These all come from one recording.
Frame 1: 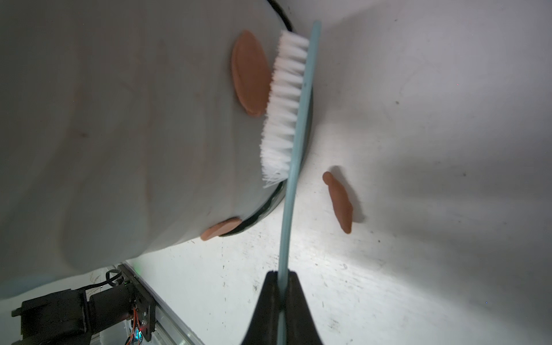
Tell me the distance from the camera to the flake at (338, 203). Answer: 135 mm
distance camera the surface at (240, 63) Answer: 84 mm
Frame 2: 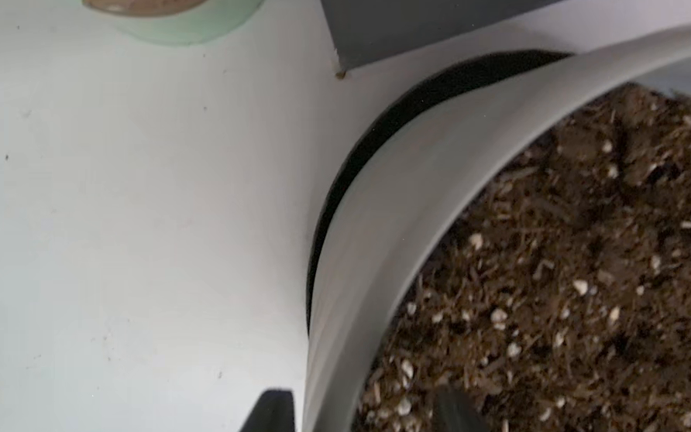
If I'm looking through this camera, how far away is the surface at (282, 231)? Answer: 266 mm
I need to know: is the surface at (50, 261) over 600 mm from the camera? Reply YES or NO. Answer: NO
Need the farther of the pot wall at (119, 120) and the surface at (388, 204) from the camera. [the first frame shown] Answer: the surface at (388, 204)
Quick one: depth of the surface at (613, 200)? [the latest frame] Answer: 172 mm
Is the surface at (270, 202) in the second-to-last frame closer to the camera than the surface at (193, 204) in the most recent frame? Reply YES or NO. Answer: YES
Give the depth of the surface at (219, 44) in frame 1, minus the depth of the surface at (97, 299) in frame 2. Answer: -188 mm
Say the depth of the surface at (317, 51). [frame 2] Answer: 254 mm
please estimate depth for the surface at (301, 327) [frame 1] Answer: 63 mm
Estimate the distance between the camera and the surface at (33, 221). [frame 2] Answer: 258 mm
